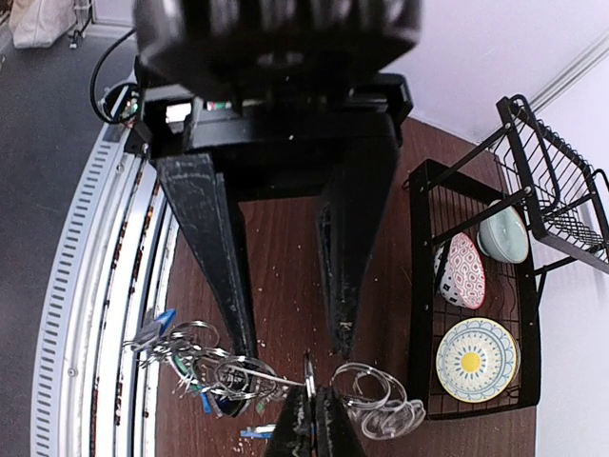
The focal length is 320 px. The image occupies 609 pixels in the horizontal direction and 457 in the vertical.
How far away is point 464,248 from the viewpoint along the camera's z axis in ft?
1.562

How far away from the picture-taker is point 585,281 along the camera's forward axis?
467 mm

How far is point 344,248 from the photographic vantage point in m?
0.107

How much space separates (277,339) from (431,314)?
20.1 centimetres

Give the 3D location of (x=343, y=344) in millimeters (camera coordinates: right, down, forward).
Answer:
(13, 44, 115)

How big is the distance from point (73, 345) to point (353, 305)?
1.180 feet

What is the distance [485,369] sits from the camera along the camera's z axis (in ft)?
1.320

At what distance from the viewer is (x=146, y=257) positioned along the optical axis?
14.37 inches

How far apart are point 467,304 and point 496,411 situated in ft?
0.602

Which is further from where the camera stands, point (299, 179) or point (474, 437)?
point (474, 437)

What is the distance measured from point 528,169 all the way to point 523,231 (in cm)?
28.5

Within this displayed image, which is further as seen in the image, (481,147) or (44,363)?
(481,147)

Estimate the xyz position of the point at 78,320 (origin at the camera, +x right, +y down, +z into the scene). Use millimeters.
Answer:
(-272, 112, 304)

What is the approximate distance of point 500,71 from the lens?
57.3cm

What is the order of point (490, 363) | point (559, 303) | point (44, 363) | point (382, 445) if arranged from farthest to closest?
point (559, 303), point (490, 363), point (382, 445), point (44, 363)

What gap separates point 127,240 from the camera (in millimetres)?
363

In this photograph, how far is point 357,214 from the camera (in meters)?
0.105
